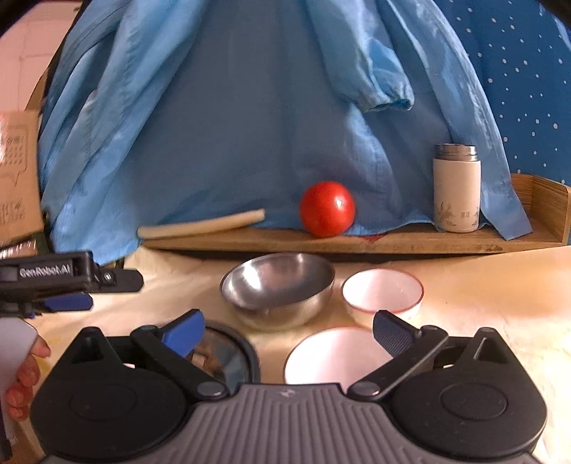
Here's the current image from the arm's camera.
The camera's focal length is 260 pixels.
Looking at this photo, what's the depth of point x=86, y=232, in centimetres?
35.9 cm.
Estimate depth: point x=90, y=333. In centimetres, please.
7.1 cm.
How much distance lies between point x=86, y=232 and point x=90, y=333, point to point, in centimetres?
40.5 cm.
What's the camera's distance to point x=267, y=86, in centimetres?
34.4 cm.
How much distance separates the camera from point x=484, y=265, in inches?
10.1 in.
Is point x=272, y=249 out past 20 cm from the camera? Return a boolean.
True
